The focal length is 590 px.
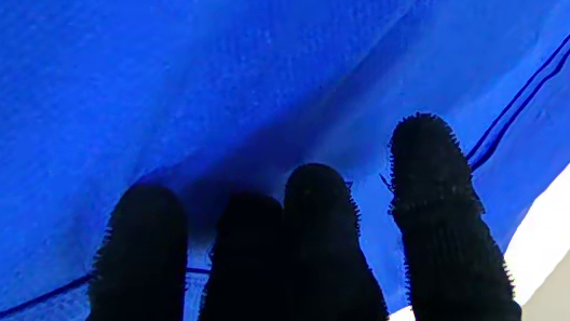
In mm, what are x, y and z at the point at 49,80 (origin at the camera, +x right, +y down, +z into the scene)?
(-44, -15, 114)

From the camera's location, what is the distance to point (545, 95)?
0.22 m

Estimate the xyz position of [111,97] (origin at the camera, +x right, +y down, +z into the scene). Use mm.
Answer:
(-35, -13, 123)

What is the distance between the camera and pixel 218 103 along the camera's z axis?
13.7 centimetres

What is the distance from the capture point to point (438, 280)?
0.10 meters

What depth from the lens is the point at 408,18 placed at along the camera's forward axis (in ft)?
0.50

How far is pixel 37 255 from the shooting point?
141 mm

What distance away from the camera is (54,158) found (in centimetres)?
12.6

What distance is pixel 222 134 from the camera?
14.3 centimetres

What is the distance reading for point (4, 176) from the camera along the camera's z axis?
124 millimetres

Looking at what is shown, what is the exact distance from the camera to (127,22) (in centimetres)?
11.3
